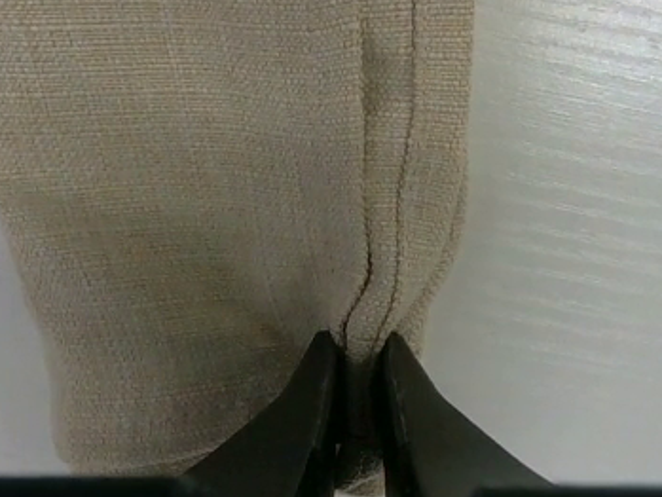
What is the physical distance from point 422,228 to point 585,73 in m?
0.040

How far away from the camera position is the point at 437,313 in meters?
0.150

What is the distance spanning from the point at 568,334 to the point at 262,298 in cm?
6.1

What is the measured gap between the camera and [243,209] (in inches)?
5.46

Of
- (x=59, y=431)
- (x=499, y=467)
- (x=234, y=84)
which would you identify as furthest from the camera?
(x=59, y=431)

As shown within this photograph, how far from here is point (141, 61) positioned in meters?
0.133

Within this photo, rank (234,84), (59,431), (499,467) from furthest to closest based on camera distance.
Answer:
(59,431) > (234,84) > (499,467)

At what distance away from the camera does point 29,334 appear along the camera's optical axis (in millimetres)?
165

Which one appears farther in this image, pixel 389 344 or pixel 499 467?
pixel 389 344

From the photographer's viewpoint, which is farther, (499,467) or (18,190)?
(18,190)

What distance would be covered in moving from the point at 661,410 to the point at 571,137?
61 mm

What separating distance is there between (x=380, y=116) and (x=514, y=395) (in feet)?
0.217

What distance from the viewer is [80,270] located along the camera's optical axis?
144mm

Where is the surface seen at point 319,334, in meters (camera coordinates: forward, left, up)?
(0.141, 0.002, -0.016)

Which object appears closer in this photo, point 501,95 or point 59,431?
point 501,95

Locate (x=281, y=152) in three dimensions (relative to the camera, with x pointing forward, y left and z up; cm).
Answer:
(13.3, 0.9, 1.7)

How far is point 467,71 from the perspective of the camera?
12.9 cm

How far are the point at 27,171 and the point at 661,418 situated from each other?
0.135 meters

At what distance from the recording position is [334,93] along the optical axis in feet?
0.414

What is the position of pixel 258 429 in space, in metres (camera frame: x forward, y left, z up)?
(0.097, 0.009, -0.024)

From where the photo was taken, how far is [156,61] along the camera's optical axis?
13.3 cm

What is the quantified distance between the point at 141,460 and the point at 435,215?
7.8 cm

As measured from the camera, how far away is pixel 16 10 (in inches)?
5.26
